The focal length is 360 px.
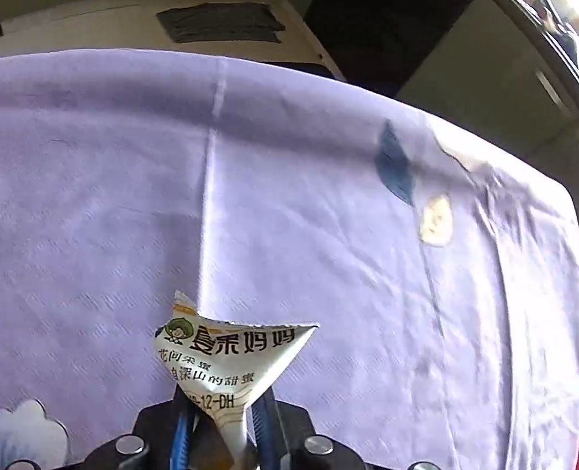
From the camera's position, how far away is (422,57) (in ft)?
3.08

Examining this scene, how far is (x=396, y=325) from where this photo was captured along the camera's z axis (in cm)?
20.6

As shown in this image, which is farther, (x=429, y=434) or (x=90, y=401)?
(x=429, y=434)

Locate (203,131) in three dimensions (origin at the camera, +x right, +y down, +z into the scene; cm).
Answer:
(-4.9, -6.4, 20.4)

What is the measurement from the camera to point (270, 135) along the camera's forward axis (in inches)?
8.63

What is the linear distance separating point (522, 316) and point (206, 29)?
4.848 ft

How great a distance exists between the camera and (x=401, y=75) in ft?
3.42

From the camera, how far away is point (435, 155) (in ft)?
0.85

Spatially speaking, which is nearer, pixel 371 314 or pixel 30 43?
pixel 371 314

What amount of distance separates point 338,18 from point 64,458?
4.908 feet

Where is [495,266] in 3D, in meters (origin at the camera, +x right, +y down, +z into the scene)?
(0.176, 0.019, 0.263)

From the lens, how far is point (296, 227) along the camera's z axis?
8.06 inches

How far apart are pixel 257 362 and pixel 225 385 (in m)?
0.01

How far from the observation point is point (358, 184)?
9.21 inches

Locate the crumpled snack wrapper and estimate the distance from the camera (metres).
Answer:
[225,370], 0.089 metres

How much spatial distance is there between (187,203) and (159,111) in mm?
64

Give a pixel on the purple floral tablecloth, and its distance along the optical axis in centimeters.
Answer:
[87,214], 16.5 centimeters

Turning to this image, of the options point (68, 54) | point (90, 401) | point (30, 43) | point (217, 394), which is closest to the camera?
point (217, 394)

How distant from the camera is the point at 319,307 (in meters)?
0.19
